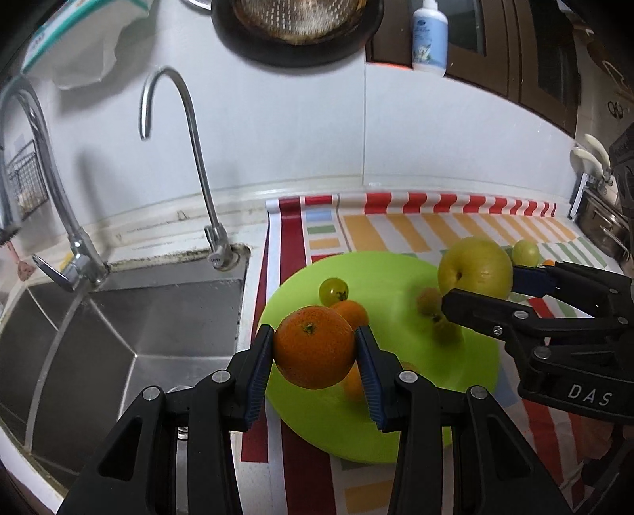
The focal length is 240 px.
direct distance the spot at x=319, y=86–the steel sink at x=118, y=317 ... 43.4 cm
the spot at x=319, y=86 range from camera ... 27.0 cm
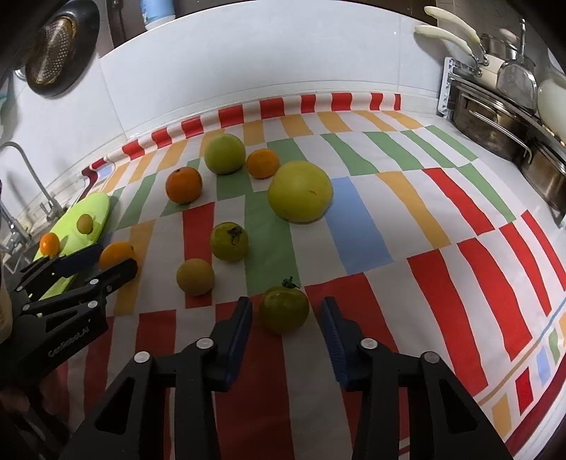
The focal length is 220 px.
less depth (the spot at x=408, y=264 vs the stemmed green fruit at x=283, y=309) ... The stemmed green fruit at x=283, y=309
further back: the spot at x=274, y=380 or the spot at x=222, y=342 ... The spot at x=274, y=380
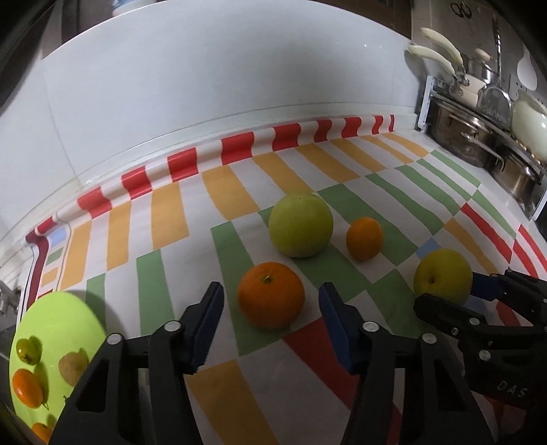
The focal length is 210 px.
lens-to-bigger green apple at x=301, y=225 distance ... 14.3 cm
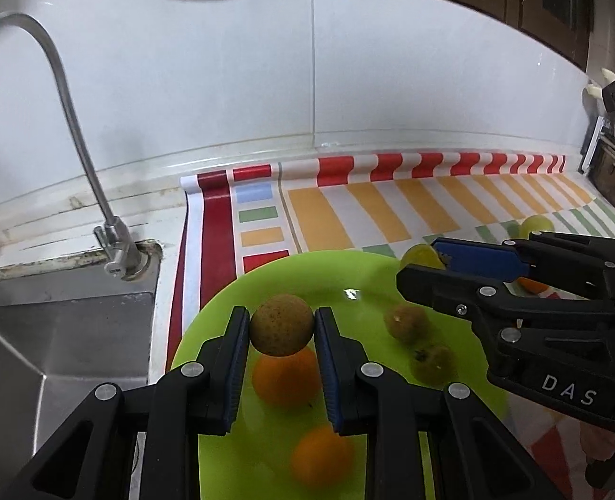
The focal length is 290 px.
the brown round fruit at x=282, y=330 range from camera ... 11.0 cm
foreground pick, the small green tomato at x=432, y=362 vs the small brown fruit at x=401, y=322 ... The small green tomato
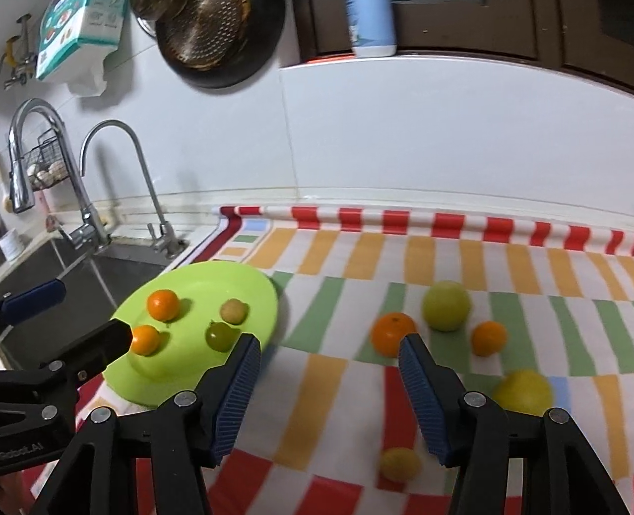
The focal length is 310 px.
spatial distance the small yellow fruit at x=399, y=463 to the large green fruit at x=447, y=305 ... 14.8 cm
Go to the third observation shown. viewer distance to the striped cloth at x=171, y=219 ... 20.2 cm
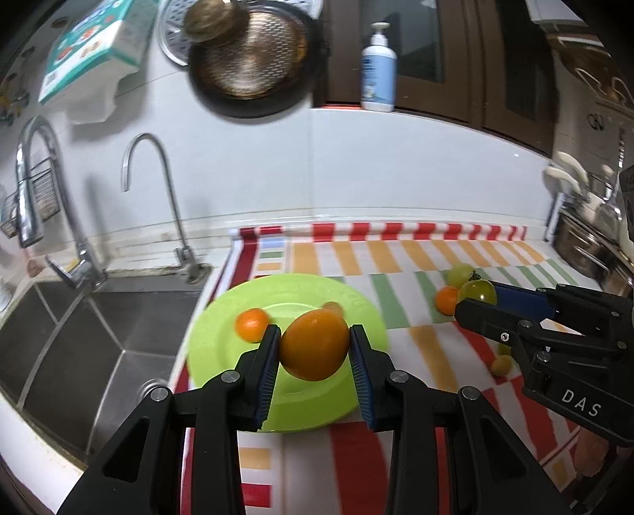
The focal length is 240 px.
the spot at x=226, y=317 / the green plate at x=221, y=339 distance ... 3.5 cm
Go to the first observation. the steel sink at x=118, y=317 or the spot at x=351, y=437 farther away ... The steel sink at x=118, y=317
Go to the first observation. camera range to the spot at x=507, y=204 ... 38.2 cm
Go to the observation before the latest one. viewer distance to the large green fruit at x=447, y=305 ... 25.8 cm
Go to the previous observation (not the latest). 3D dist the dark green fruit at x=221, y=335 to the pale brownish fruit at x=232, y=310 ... 3.4 cm
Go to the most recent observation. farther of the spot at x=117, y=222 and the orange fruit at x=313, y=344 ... The spot at x=117, y=222
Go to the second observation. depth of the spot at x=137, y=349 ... 11.9 cm
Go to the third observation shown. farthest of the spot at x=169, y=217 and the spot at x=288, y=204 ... The spot at x=169, y=217
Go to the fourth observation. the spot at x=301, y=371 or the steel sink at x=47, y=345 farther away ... The steel sink at x=47, y=345
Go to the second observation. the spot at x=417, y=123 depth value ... 30.1 cm
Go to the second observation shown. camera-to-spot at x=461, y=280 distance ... 12.8 cm
